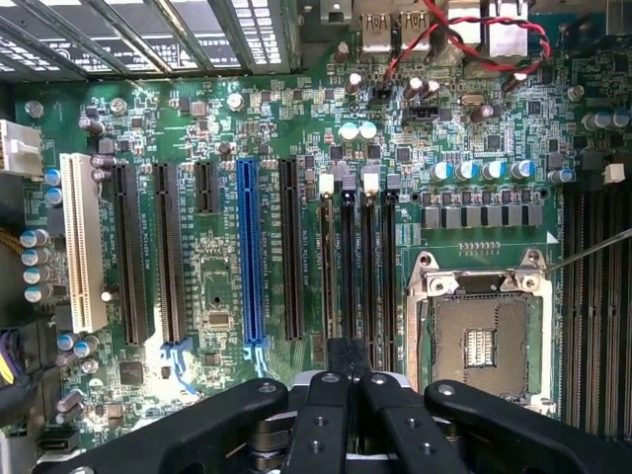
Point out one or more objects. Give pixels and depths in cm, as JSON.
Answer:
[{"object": "motherboard", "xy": [218, 268], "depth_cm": 20.2}]

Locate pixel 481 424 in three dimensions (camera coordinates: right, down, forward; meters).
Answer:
(0.041, 0.045, 0.094)

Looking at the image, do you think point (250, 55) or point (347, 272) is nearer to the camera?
point (250, 55)

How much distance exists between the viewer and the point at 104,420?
20.6 cm

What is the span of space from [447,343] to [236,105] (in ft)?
0.535

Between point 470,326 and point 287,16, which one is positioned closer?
point 287,16

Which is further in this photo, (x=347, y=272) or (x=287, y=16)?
(x=347, y=272)

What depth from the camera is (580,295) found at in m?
0.202

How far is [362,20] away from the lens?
17.5 cm

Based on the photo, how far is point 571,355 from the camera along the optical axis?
0.202 m

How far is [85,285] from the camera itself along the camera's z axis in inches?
7.37

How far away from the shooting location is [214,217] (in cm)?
20.0

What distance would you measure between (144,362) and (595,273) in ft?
0.794

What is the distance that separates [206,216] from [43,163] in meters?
0.087

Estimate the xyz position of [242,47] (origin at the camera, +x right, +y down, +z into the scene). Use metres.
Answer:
(-0.031, -0.082, 0.163)

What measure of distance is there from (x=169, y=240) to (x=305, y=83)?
105 mm

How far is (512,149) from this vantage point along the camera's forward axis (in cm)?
19.7

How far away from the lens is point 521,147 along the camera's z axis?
197 millimetres
